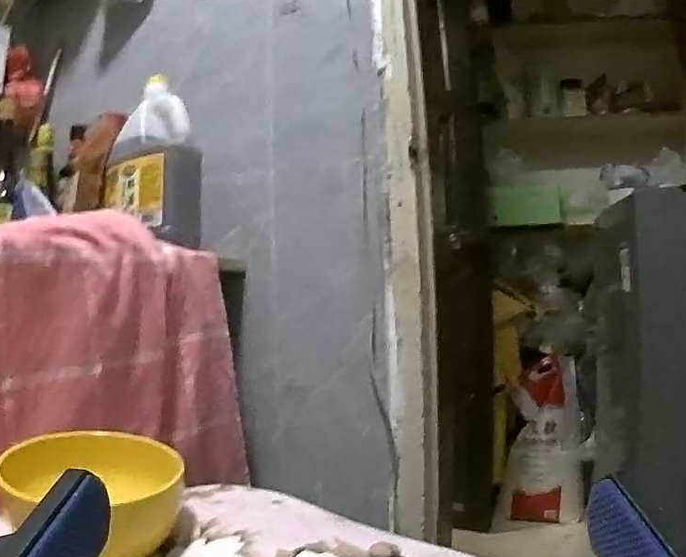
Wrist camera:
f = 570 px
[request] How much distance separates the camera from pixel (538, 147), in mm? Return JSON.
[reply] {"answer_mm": 1896}
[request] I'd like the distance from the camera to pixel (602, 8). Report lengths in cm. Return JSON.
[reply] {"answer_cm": 177.0}
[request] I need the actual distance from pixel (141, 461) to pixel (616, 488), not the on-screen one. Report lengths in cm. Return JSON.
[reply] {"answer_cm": 39.2}
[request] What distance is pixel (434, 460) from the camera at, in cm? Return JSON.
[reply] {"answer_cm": 74.8}
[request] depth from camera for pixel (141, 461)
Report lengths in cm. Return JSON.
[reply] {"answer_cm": 41.0}
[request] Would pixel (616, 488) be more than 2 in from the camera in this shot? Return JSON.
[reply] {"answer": true}
